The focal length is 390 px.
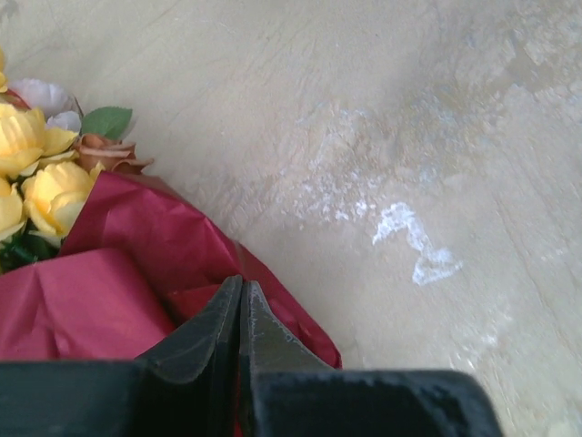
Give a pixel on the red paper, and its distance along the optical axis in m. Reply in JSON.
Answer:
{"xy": [145, 246], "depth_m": 0.205}

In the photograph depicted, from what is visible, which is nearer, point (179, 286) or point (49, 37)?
point (179, 286)

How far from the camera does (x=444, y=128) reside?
0.892 feet

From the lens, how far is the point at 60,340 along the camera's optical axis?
7.03 inches

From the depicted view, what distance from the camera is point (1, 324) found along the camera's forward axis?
0.17 m

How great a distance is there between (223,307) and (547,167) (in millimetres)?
249

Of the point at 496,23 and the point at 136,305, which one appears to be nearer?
the point at 136,305

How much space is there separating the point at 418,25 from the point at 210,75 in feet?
0.50

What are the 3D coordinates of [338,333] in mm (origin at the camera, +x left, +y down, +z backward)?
(-31, 77, -264)

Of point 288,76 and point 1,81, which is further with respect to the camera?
point 288,76

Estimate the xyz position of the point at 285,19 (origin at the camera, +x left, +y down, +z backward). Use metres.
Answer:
(0.005, -0.145, -0.287)

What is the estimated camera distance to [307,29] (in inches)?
11.23

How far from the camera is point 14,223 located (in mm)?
181

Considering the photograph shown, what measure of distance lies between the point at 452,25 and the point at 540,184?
0.401 ft

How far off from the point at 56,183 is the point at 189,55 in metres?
0.15

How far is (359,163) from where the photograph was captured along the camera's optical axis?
274 mm

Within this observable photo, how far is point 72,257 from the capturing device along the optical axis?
17.8cm

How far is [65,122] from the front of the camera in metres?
0.24
